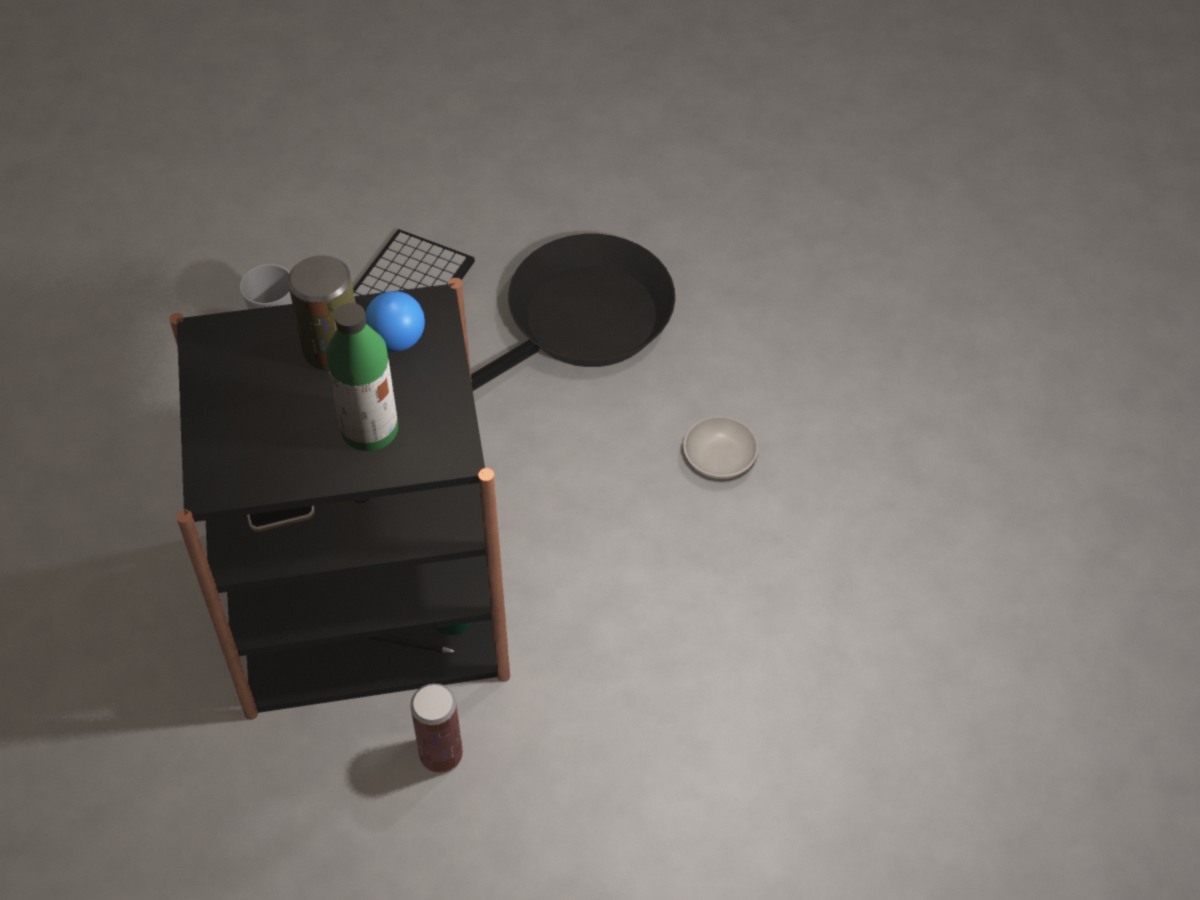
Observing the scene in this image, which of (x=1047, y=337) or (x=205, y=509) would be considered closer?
(x=205, y=509)

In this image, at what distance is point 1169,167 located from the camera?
107.51 inches

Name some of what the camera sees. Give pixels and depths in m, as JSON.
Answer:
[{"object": "can", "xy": [318, 302], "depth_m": 1.834}]

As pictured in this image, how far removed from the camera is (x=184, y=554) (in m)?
2.31

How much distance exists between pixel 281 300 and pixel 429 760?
699mm

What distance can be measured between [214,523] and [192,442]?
5.60 inches

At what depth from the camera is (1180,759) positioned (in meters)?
2.14

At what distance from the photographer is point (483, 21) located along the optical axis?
2928 mm

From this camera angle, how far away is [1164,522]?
2342mm

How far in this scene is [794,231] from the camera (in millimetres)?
2650

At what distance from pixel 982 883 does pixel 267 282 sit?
1.25 metres

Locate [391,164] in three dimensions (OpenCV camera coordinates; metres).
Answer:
(-0.324, -0.443, 2.731)

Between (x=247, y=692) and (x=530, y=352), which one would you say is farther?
(x=530, y=352)

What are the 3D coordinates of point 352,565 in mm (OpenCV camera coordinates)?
(-274, 128, 1949)

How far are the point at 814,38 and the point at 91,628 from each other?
1.50m

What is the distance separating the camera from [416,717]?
2.02 m

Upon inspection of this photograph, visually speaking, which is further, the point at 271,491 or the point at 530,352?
the point at 530,352

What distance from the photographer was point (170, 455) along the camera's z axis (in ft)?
7.88
